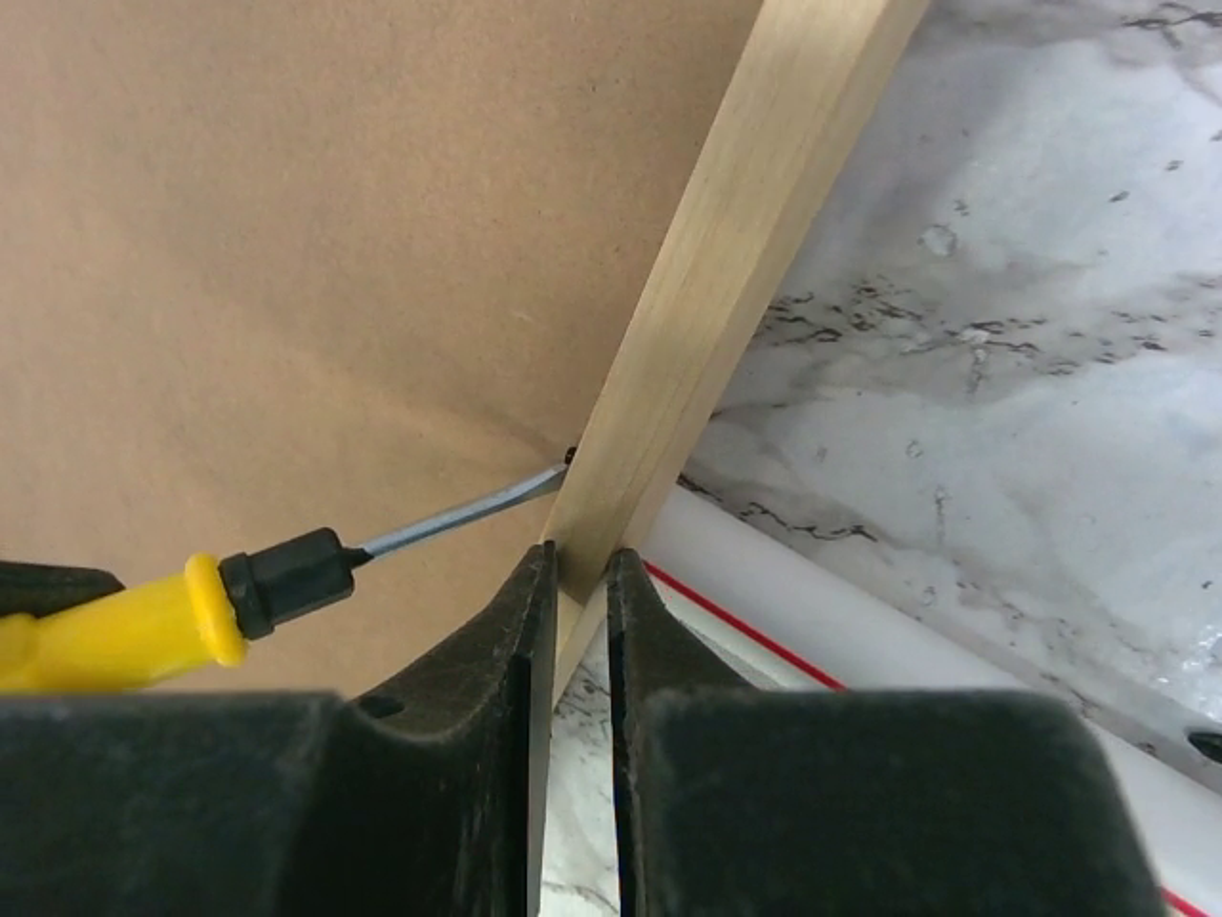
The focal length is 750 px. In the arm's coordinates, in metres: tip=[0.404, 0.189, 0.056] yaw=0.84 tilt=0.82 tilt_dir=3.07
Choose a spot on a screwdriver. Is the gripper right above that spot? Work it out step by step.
Screwdriver: pixel (134, 639)
Spot straight below the gripper: (587, 562)
Gap right in the picture ≈ -0.030 m
Gap up in the picture ≈ 0.005 m (measured parallel to the ground, though from here the point appears below the landing spot)
Picture right, in the arm's axes = (cos(yaw), sin(yaw)) = (cos(0.84), sin(0.84)) = (0.667, 0.745)
Picture up, in the arm's axes = (-sin(yaw), cos(yaw)) = (-0.745, 0.667)
Move = gap right × picture right + gap up × picture up = -0.030 × (0.667, 0.745) + 0.005 × (-0.745, 0.667) = (-0.024, -0.019) m
Goal = tip + move = (0.404, 0.189) + (-0.024, -0.019) = (0.380, 0.170) m
Distance to move = √((-0.024)² + (-0.019)²) = 0.031 m
Lined up (within 0.02 m)? 0.031 ≥ 0.02, so no
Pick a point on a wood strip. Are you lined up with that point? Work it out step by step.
Wood strip: pixel (816, 65)
Spot straight below the gripper: (587, 562)
Gap right in the picture ≈ 0.045 m
Gap up in the picture ≈ 0.082 m
Picture right, in the arm's axes = (cos(yaw), sin(yaw)) = (cos(0.84), sin(0.84)) = (0.667, 0.745)
Picture up, in the arm's axes = (-sin(yaw), cos(yaw)) = (-0.745, 0.667)
Move = gap right × picture right + gap up × picture up = 0.045 × (0.667, 0.745) + 0.082 × (-0.745, 0.667) = (-0.031, 0.088) m
Goal = tip + move = (0.404, 0.189) + (-0.031, 0.088) = (0.373, 0.277) m
Distance to move = √((-0.031)² + 0.088²) = 0.093 m
Lined up (within 0.02 m)? 0.093 ≥ 0.02, so no
